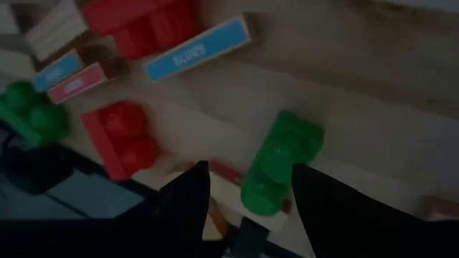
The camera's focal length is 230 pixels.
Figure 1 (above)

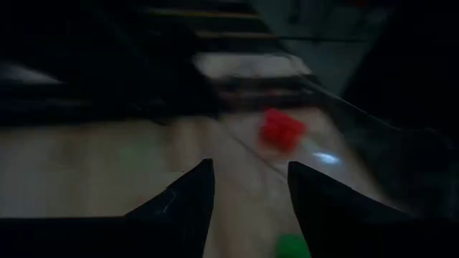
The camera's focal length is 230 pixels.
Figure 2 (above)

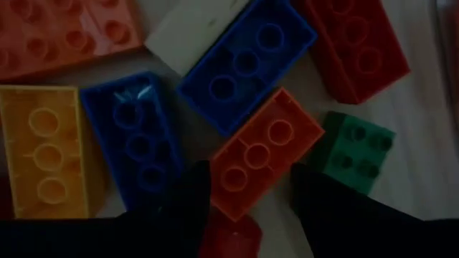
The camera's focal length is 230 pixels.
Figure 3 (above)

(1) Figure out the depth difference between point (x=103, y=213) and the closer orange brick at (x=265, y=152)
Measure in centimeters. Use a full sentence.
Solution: The depth gap between the orange brick at (x=265, y=152) and the farther point (x=103, y=213) is 3.1 cm.
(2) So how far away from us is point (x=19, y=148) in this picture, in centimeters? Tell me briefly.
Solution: The depth of point (x=19, y=148) is 10.7 cm.
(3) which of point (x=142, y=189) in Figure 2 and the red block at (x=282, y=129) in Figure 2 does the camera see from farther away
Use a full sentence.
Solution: Between the red block at (x=282, y=129) in Figure 2 and point (x=142, y=189) in Figure 2, the one that lies farther from the camera is the red block at (x=282, y=129) in Figure 2.
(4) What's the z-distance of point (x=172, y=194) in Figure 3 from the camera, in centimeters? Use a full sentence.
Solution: Seen from the camera, point (x=172, y=194) in Figure 3 lies at a depth of 7.1 cm.
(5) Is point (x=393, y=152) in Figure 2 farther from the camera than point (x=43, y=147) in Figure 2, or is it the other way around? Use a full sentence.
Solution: Between point (x=393, y=152) in Figure 2 and point (x=43, y=147) in Figure 2, the greater distance from the camera belongs to point (x=393, y=152) in Figure 2.
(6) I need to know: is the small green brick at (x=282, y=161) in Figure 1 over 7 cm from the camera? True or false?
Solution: True
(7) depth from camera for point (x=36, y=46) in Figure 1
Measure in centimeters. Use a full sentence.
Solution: Judging by eye, point (x=36, y=46) in Figure 1 is 19.8 cm from the camera.
